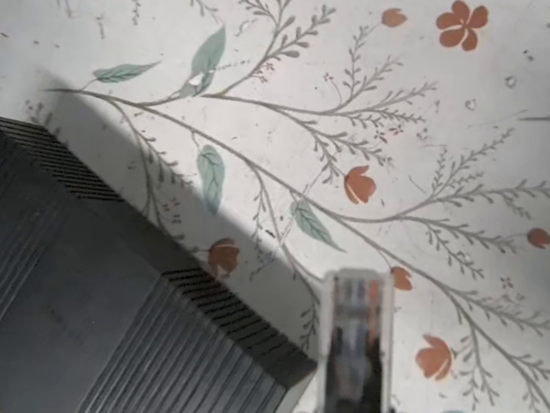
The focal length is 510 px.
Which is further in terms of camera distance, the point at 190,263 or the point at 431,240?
the point at 190,263

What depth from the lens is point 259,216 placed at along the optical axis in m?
0.18

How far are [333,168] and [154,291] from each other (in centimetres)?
6.6

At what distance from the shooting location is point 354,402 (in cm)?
8.8

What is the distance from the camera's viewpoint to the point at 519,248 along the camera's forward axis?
0.487ft

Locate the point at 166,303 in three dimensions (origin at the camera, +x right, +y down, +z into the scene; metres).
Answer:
(-0.031, 0.026, 0.163)

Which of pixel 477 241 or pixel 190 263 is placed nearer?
pixel 477 241

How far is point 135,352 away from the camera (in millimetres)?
166

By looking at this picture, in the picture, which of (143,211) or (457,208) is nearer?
(457,208)

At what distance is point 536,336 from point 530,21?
93 millimetres

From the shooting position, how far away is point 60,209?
0.18 m

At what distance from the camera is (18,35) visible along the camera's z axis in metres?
0.23

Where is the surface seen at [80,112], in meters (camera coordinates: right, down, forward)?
(-0.074, -0.036, 0.211)

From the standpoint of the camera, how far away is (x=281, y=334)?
17.5cm

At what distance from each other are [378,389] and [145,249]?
0.10m

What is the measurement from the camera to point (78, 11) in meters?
0.22

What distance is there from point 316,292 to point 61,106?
0.407 ft

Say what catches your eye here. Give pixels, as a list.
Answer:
- plug (354, 325)
